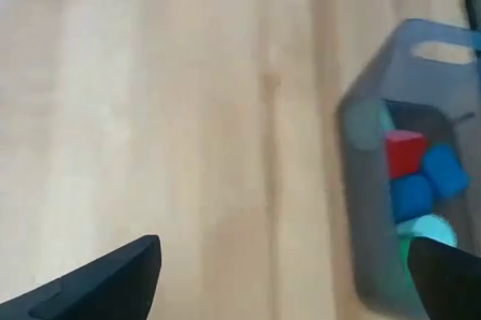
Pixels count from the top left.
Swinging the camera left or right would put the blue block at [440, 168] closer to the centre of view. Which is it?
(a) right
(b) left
a
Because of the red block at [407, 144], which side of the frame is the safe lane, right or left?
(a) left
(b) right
a
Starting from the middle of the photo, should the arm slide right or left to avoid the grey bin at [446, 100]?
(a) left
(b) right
a
